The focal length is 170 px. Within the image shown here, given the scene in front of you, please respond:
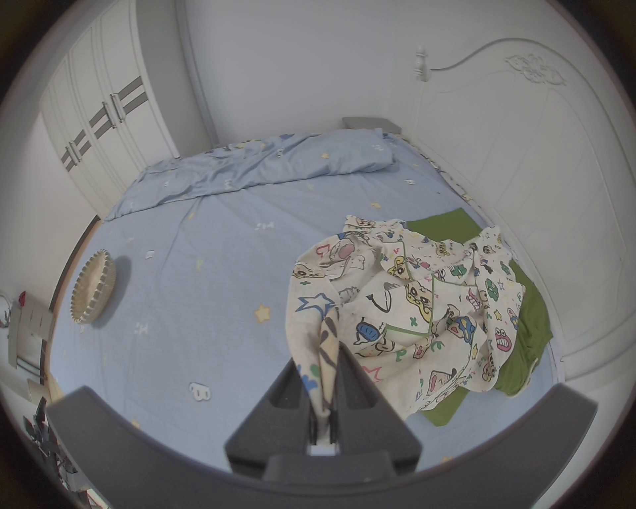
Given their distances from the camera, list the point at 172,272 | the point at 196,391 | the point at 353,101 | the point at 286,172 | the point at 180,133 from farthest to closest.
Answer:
the point at 353,101 → the point at 180,133 → the point at 286,172 → the point at 172,272 → the point at 196,391

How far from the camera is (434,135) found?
64.3cm

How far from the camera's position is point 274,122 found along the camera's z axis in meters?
1.219

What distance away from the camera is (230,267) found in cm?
38.1

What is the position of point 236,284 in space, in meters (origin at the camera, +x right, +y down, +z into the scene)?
(-0.178, 0.064, 0.355)

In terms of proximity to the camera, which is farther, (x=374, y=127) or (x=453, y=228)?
(x=374, y=127)

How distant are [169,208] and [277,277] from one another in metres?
0.607

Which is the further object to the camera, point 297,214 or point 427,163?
point 427,163

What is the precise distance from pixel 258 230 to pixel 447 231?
20.68 inches

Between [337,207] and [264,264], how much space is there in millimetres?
263

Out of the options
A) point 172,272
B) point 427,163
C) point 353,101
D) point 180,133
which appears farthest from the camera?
point 353,101

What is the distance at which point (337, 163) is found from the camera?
1.891ft

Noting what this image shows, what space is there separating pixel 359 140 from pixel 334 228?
0.480m

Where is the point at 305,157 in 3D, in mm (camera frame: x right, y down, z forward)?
(-41, -359, 585)

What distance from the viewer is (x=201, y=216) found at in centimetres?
50.2

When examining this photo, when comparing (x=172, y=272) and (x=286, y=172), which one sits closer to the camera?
(x=172, y=272)

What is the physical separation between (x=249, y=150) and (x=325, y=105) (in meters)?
0.978

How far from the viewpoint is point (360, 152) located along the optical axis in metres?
0.589

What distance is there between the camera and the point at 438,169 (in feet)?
2.054

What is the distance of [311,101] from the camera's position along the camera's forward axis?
3.601 ft

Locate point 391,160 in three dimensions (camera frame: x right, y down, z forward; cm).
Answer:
(28.5, -36.1, 57.7)

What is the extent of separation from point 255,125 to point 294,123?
338 mm

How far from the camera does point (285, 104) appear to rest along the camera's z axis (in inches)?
43.36
